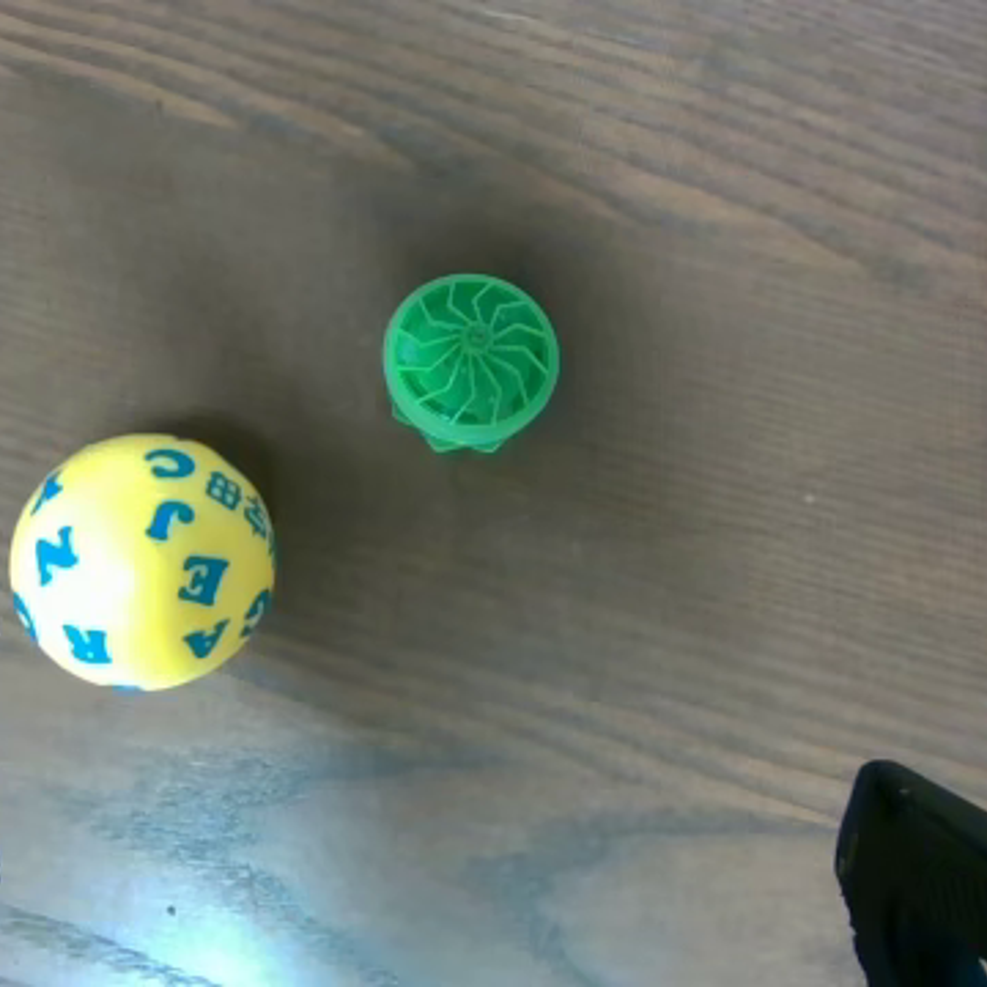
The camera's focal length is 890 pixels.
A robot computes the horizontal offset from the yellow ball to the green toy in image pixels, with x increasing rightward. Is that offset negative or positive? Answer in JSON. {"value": "positive"}
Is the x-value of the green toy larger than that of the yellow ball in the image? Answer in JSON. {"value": "yes"}
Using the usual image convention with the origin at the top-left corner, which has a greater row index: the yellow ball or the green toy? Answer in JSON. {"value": "the yellow ball"}
